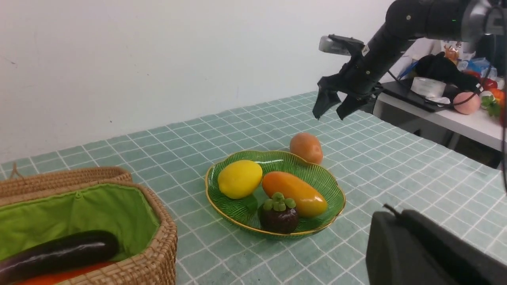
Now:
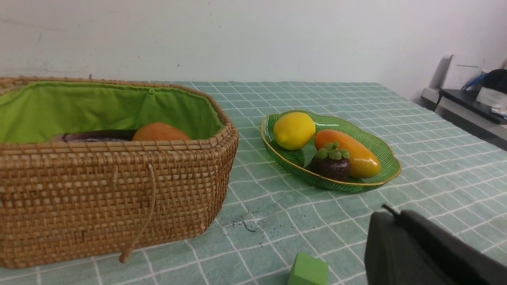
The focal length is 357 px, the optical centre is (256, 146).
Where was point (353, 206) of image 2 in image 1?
[305, 252]
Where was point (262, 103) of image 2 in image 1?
[206, 145]
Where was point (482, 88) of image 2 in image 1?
[415, 79]
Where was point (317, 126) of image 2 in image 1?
[262, 165]
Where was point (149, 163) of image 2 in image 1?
out of view
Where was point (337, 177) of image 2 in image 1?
[286, 227]
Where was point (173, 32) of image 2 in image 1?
[98, 92]
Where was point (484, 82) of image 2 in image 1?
[416, 70]
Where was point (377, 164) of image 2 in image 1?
[322, 201]
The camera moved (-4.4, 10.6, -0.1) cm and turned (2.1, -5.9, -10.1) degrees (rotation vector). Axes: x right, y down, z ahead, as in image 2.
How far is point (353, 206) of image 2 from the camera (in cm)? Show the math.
In image 1: (305, 252)
Lens distortion: small
Corrected for the turn = (305, 252) rotated by (-2.1, 5.9, 10.1) degrees = (322, 279)
Parallax in y = 279 - 206 = 73 px
Pixels from centre = 279 - 146 = 133 px
Depth = (focal length * move down - pixels from centre * move ahead) / parallax = (357 * 10.6 - 133 * (-0.1)) / 73 = (3784.2 - (-13.3)) / 73 = 3797.5 / 73 = 52.0 cm
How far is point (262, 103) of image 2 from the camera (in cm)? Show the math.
In image 1: (206, 145)
Lens distortion: small
Corrected for the turn = (206, 145) rotated by (-2.1, 5.9, 10.1) degrees = (243, 153)
Parallax in y = 153 - 103 = 50 px
Pixels from centre = 153 - 146 = 7 px
Depth = (focal length * move down - pixels from centre * move ahead) / parallax = (357 * 10.6 - 7 * (-0.1)) / 50 = (3784.2 - (-0.7)) / 50 = 3784.9 / 50 = 75.7 cm
